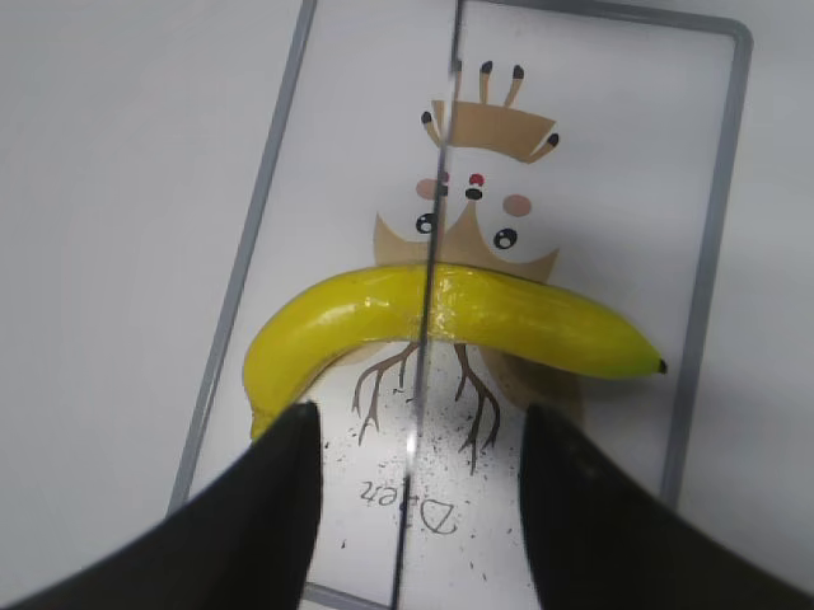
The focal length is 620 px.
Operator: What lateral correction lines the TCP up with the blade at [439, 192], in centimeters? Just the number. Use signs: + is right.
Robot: 1.0
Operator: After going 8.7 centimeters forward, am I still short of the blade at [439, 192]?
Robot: yes
